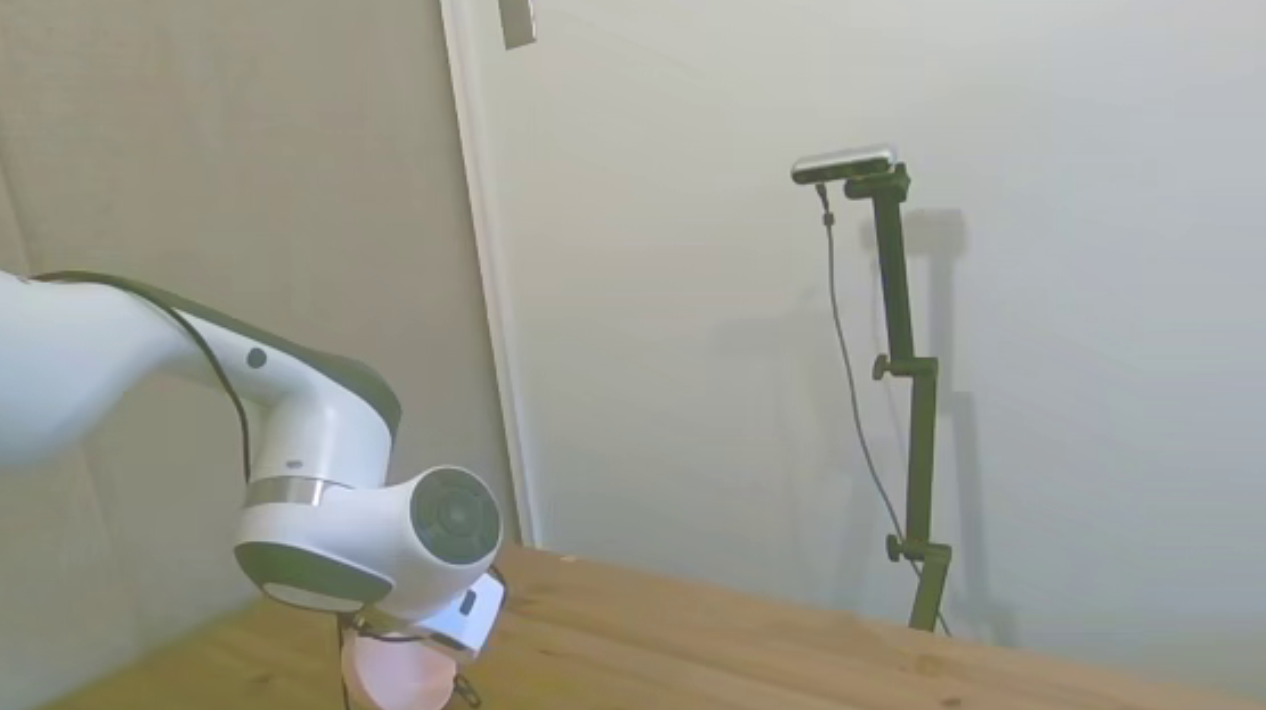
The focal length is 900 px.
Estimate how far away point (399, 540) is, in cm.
59.1
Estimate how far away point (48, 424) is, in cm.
46.3
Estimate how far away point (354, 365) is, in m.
0.65
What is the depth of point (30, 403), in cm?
45.2
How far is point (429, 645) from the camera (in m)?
0.80
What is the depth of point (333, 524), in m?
0.59
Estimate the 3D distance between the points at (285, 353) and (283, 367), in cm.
1.0
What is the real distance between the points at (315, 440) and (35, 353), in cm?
19.9
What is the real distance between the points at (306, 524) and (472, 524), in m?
0.11
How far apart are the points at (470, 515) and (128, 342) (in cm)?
23.6
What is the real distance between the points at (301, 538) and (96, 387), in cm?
16.3
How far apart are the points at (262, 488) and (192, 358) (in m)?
0.10
